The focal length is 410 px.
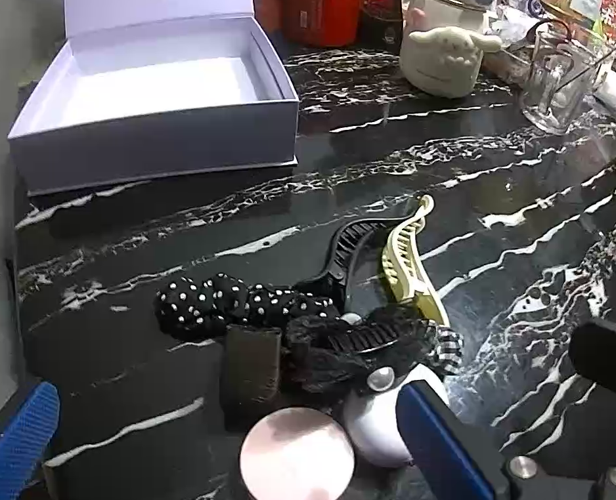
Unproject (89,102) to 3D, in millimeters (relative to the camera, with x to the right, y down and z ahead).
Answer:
(-226, -162, 364)

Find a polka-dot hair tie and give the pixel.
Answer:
[235, 306]

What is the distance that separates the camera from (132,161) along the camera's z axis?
0.279 m

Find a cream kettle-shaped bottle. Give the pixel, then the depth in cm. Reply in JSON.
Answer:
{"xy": [445, 29], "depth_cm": 35.4}

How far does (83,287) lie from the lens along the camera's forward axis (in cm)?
22.3

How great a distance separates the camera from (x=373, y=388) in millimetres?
153

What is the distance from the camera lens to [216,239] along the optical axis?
10.24 inches

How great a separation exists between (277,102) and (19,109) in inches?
13.39

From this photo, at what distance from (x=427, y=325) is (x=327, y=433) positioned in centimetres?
6.7

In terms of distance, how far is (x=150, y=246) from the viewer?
250mm

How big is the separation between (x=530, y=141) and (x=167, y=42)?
43.5cm

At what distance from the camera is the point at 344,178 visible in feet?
1.031

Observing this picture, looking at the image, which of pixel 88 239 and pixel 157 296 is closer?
pixel 157 296

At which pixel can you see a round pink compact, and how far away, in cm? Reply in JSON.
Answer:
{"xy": [297, 460], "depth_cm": 15.6}

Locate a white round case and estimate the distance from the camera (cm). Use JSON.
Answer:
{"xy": [379, 430], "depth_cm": 15.8}

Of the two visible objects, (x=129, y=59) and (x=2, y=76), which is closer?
(x=129, y=59)

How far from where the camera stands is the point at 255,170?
0.310 m

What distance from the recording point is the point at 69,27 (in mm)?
358

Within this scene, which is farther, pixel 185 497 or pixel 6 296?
pixel 6 296

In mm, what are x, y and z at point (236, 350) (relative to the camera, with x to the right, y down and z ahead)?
(-30, 43, 166)

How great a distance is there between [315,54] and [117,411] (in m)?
0.466

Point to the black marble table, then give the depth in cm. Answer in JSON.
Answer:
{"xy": [373, 207], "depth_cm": 29.6}

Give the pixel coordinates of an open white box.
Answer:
(163,102)
